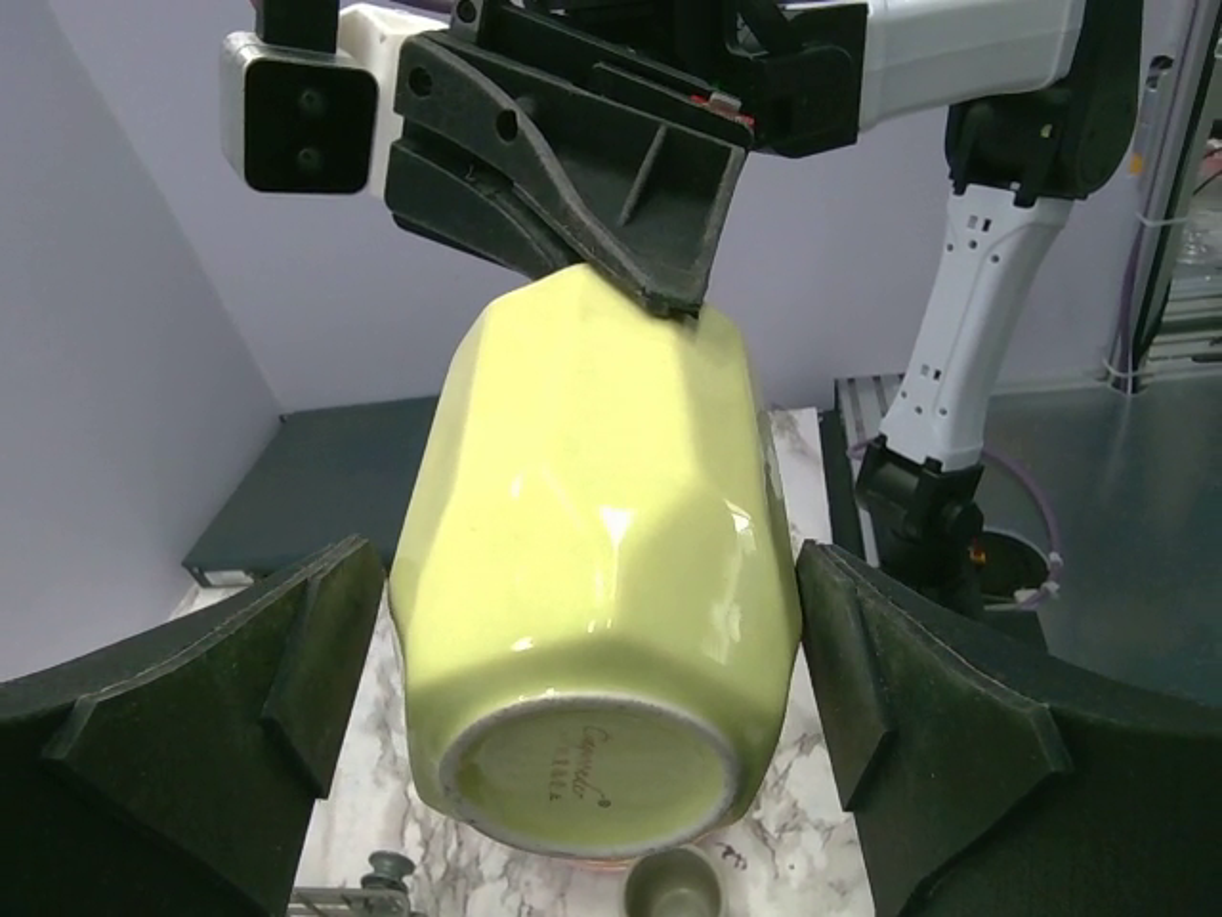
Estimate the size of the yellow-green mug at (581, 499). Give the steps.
Actual span ≈ 12.2 cm
Edges: (554, 275), (625, 857)
Span in pixels = √((625 - 554)² + (857 - 275)²) = 586 px
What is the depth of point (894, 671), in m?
0.101
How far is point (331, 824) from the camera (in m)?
0.589
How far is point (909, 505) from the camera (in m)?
0.562
